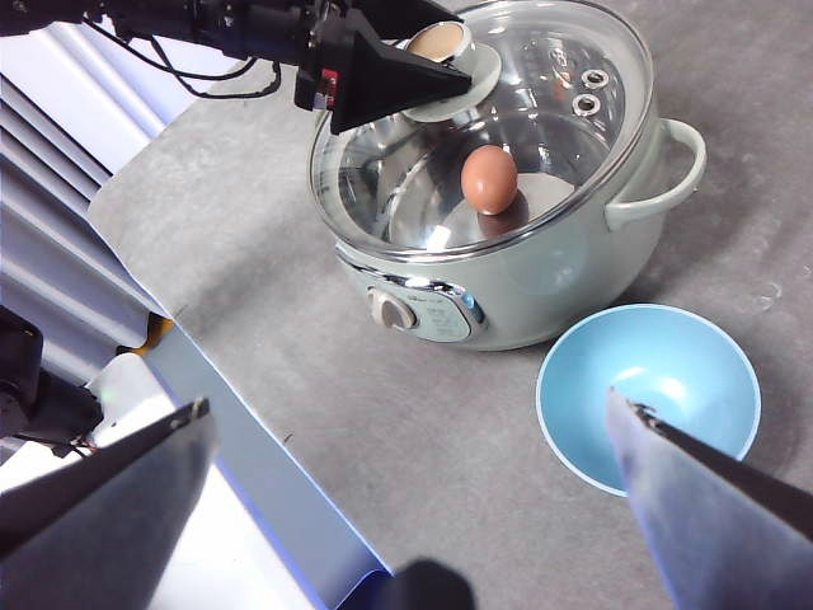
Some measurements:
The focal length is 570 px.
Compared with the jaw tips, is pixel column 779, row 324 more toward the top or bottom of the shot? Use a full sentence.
Pixel column 779, row 324 is nearer the top of the shot than the jaw tips.
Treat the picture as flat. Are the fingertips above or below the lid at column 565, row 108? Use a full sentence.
In the picture, the fingertips are below the lid at column 565, row 108.
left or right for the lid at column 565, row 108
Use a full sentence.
To center on the lid, the arm must translate right.
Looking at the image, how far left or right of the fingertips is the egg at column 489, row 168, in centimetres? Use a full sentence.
The left-right offset of the egg at column 489, row 168 with respect to the end effector is 5 cm to the right.
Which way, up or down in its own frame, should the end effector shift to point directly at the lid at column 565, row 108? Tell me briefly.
The gripper should go up.
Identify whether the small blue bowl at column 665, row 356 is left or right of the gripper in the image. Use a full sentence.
Relative to my fingers, the small blue bowl is on my right.
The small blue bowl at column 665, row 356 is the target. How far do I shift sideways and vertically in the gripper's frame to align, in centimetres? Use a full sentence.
Move the gripper 16 cm to the right and 10 cm down.
